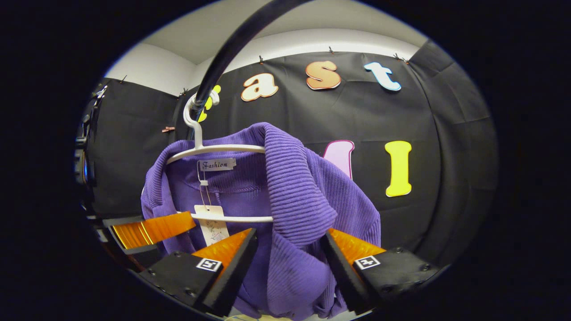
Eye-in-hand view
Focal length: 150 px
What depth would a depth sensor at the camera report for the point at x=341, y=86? Roughly 593 millimetres.
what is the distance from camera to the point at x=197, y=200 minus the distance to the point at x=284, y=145 Roughly 36 millimetres.
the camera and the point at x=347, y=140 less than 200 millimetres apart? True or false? False.
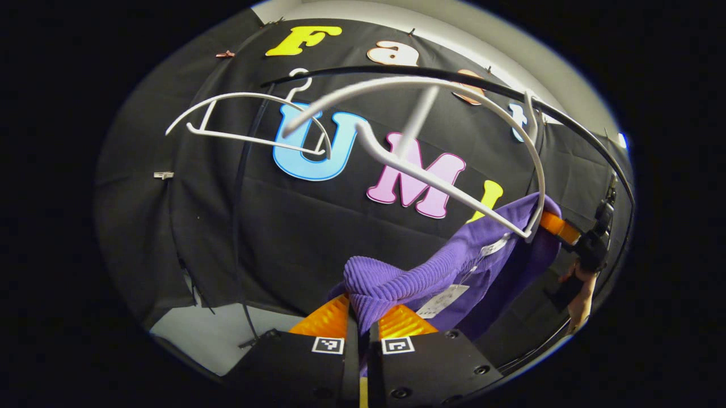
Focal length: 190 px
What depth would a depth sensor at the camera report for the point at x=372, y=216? Roughly 666 millimetres.
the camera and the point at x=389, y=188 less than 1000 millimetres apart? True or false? True.
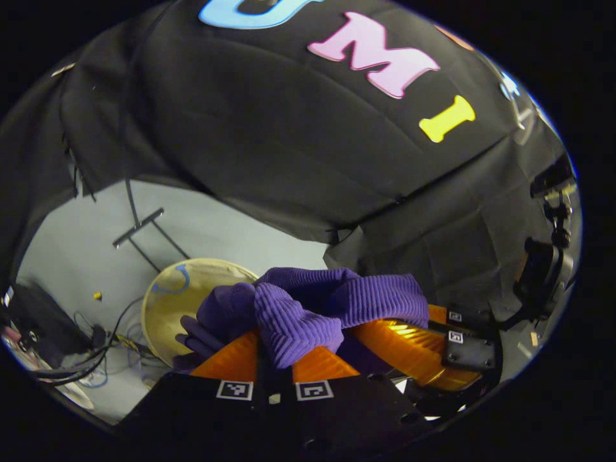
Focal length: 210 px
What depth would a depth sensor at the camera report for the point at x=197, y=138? Roughly 559 millimetres.
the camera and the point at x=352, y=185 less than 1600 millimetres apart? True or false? True.
